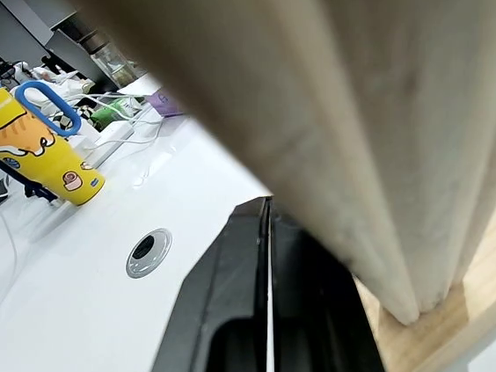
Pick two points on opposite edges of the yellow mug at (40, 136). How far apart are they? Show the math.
Physical size: about 13.2 cm
Edges: (18, 170), (64, 101)
Size in the image = sqrt((64 - 18)^2 + (170 - 101)^2) = 83 px
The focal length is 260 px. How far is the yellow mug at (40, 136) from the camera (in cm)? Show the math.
Distance from the camera = focal length * physical size / size in the image = 260 * 13.2 / 83 = 41.3 cm
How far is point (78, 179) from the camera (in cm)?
44.4
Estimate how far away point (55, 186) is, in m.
0.433
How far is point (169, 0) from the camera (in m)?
0.038
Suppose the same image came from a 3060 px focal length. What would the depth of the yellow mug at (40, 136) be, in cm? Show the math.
Distance from the camera = focal length * physical size / size in the image = 3060 * 13.2 / 83 = 486.7 cm
